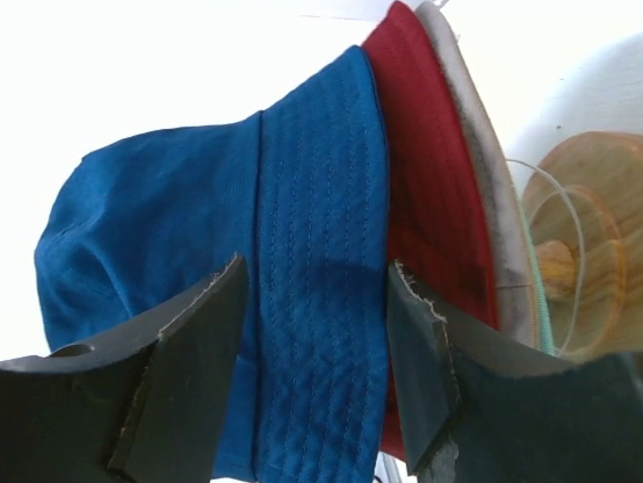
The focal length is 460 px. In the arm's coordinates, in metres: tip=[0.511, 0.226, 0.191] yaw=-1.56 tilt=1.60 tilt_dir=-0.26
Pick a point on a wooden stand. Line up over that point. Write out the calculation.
Wooden stand: at (637, 197)
Going straight down, the gripper lands at: (448, 281)
Error right in the image ≈ 0.005 m
Error up in the image ≈ 0.064 m
Image right, in the arm's axes = (cos(yaw), sin(yaw)) = (cos(-1.56), sin(-1.56)) = (0.011, -1.000)
Image up, in the arm's axes = (-sin(yaw), cos(yaw)) = (1.000, 0.011)
Move = error right × image right + error up × image up = 0.005 × (0.011, -1.000) + 0.064 × (1.000, 0.011) = (0.064, -0.004) m
Goal = tip + move = (0.511, 0.226) + (0.064, -0.004) = (0.575, 0.222) m
Distance to move = √(0.064² + (-0.004)²) = 0.064 m
Lined up before the move (within 0.02 m)? 0.064 ≥ 0.02, so no
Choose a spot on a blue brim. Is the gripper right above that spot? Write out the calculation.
Blue brim: at (283, 188)
Going straight down, the gripper lands at: (448, 281)
Error right in the image ≈ 0.010 m (measured in the arm's xy plane; from this camera angle, the point appears left of the landing spot)
Error up in the image ≈ 0.033 m
Image right, in the arm's axes = (cos(yaw), sin(yaw)) = (cos(-1.56), sin(-1.56)) = (0.011, -1.000)
Image up, in the arm's axes = (-sin(yaw), cos(yaw)) = (1.000, 0.011)
Move = error right × image right + error up × image up = 0.010 × (0.011, -1.000) + 0.033 × (1.000, 0.011) = (0.033, -0.010) m
Goal = tip + move = (0.511, 0.226) + (0.033, -0.010) = (0.544, 0.216) m
Distance to move = √(0.033² + (-0.010)²) = 0.034 m
Lined up (within 0.02 m)? 0.034 ≥ 0.02, so no
